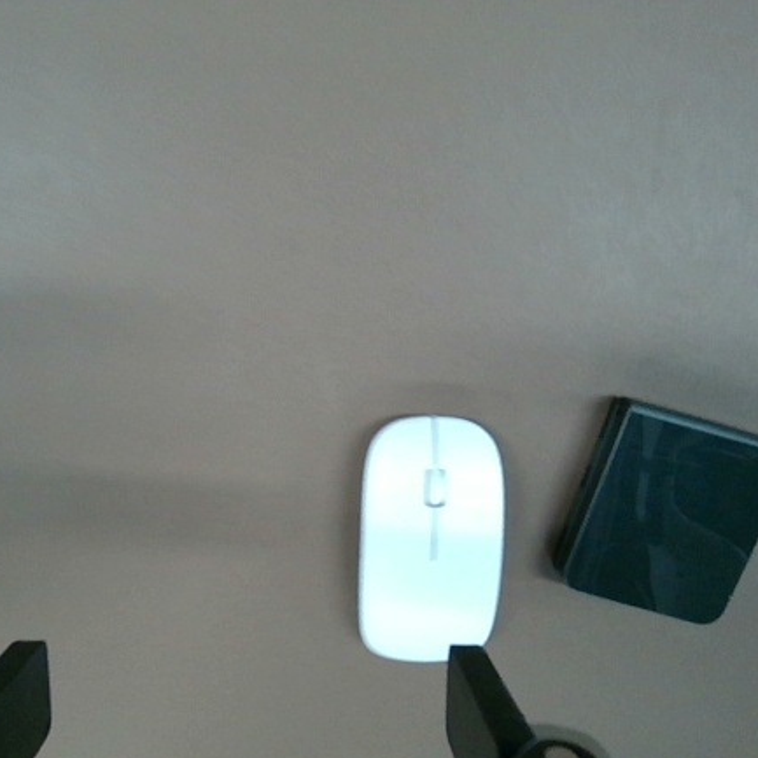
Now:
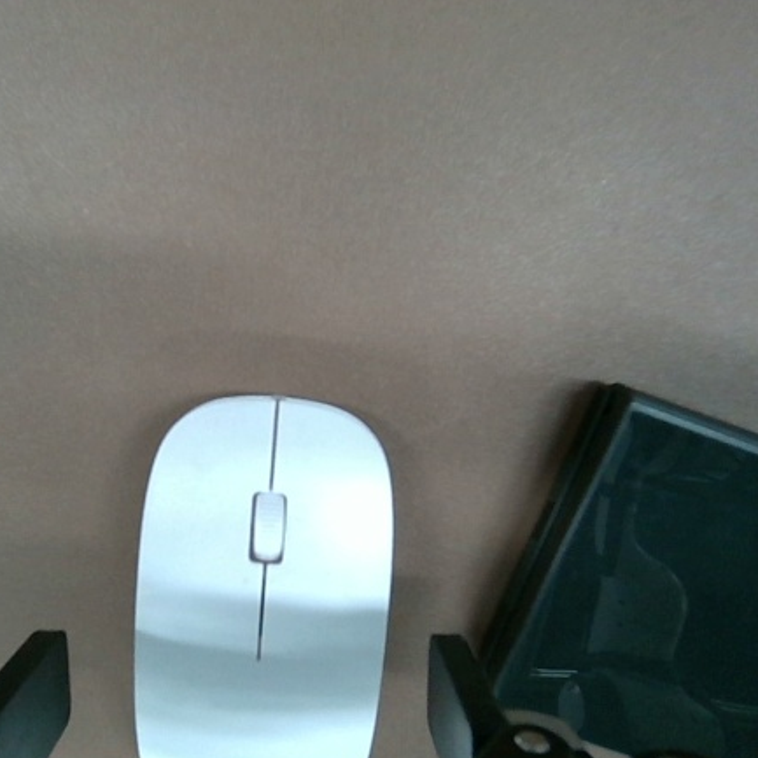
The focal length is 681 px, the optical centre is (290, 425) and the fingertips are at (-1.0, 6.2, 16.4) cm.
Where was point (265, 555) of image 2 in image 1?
[434, 502]
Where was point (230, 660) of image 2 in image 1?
[417, 560]
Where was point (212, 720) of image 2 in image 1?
[409, 593]
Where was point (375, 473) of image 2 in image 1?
[490, 457]
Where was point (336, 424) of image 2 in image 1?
[467, 430]
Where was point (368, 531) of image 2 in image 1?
[489, 487]
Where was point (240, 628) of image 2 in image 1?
[422, 543]
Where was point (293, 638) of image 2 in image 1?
[451, 549]
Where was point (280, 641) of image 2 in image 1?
[445, 550]
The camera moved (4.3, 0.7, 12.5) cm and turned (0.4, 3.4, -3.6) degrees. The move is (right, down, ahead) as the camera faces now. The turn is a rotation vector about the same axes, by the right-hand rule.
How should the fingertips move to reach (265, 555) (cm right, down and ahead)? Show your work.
Match in image 1: (434, 502)
Lens distortion: small
Without the rotation = (434, 502) rotated by (-0.4, -3.4, 3.6) degrees = (387, 514)
Shift in x = 387 − 265 = 122 px
Pixels from centre = 387 − 290 = 97 px
Depth = (focal length × move right − pixels from centre × move ahead) ÷ shift = (681 × 4.3 − 97 × 12.5) ÷ 122 = (2928.3 − 1212.5) ÷ 122 = 1715.8 ÷ 122 = 14.1 cm
Right of the camera = (x − centre x) × depth ÷ focal length = (265 − 290) × 14.1 ÷ 681 = -0.5 cm
Down from the camera = (y − centre y) × depth ÷ focal length = (555 − 425) × 14.1 ÷ 681 = 2.7 cm
From the fingertips = (right, down, depth) − fingertips = (-0.5, 2.7, 14.1) − (-1.0, 6.2, 16.4) = (0.5, -3.5, -2.3) cm
Would the fingertips close on that exact spot? no
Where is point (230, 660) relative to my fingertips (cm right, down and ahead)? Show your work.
Match in image 1: (417, 560)
Lens distortion: small
Without the rotation = (417, 560) rotated by (-0.4, -3.4, 3.6) degrees = (367, 570)
Shift in x = 367 − 230 = 137 px
Pixels from centre = 367 − 290 = 77 px
Depth = (focal length × move right − pixels from centre × move ahead) ÷ shift = (681 × 4.3 − 77 × 12.5) ÷ 137 = (2928.3 − 962.5) ÷ 137 = 1965.8 ÷ 137 = 14.3 cm
Right of the camera = (x − centre x) × depth ÷ focal length = (230 − 290) × 14.3 ÷ 681 = -1.3 cm
Down from the camera = (y − centre y) × depth ÷ focal length = (660 − 425) × 14.3 ÷ 681 = 4.9 cm
From the fingertips = (right, down, depth) − fingertips = (-1.3, 4.9, 14.3) − (-1.0, 6.2, 16.4) = (-0.3, -1.3, -2.1) cm
Would the fingertips close on that exact spot? maybe
